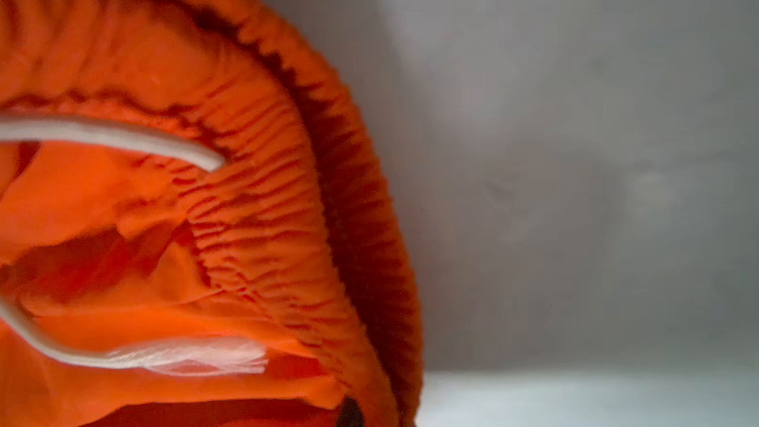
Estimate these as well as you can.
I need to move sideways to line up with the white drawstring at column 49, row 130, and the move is 5.2 cm to the left.
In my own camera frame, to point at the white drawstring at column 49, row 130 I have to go up.
